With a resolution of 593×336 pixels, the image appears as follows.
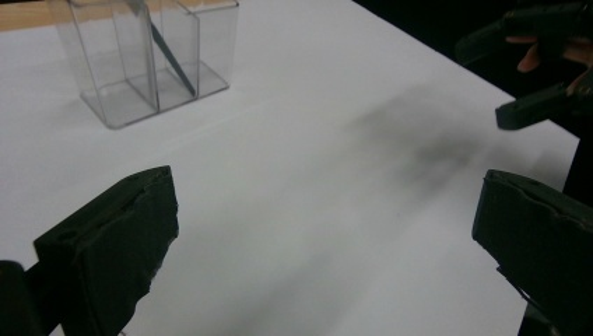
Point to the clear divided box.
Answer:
(150, 59)

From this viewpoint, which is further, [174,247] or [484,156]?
[484,156]

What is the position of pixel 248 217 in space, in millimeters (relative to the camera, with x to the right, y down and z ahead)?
(-36, 37, 229)

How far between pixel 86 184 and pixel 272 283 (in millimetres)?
150

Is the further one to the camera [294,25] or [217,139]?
[294,25]

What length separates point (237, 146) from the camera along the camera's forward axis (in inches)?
10.73

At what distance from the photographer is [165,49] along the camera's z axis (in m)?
0.236

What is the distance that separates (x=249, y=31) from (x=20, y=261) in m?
0.350

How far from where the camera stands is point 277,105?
12.71 inches

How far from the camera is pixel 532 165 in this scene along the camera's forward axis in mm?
371

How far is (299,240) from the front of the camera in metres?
0.227

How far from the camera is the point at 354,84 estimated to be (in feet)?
1.268

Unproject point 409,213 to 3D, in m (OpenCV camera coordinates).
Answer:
(0.100, 0.040, 0.271)

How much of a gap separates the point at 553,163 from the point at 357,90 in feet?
0.889

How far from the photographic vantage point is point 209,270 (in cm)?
19.7

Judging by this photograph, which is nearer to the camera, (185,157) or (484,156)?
(185,157)

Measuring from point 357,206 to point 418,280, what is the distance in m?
0.074

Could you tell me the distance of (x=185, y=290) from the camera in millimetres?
186
